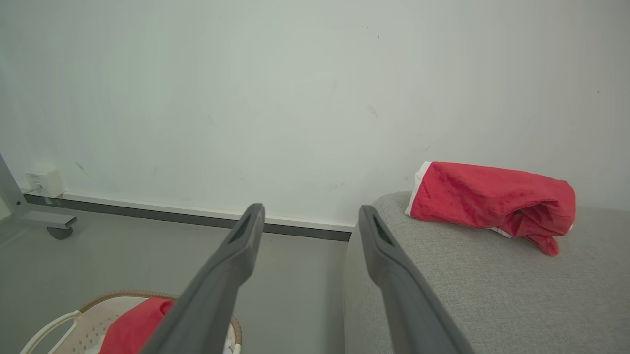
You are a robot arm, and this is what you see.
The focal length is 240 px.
Does the width of the red garment at 519,202 exceed 5 cm? Answer yes or no.
Yes
How far does the camera sit from the red garment at 519,202? Use centimetres. Reply in plain English.
Approximately 26.2 cm.
I need the actual distance from the dark baseboard at 55,202 to the red garment at 519,202, not the on-screen one. Use centimetres. Reply in plain English.
Roughly 128.6 cm in a straight line.
